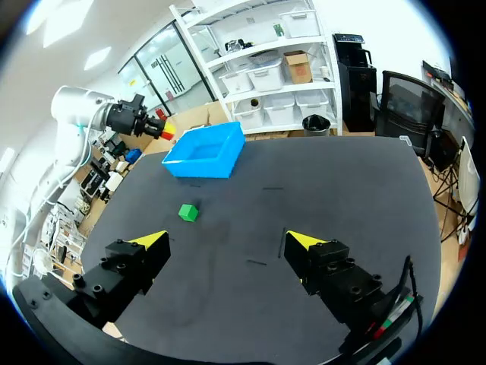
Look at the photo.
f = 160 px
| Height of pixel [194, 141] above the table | 2.8 centimeters |
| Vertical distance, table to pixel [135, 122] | 23.2 centimeters |
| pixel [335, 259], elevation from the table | 18.5 centimeters |
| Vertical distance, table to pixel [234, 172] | 0.0 centimeters |
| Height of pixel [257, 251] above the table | 0.0 centimeters |
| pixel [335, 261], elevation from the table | 18.4 centimeters |
